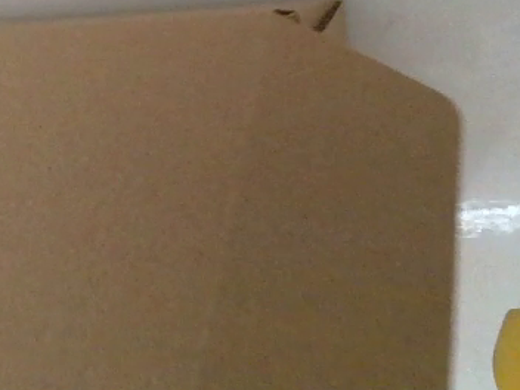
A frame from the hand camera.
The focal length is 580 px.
Looking through the camera, the brown cardboard @ <163, 232> is about 5 inches away.
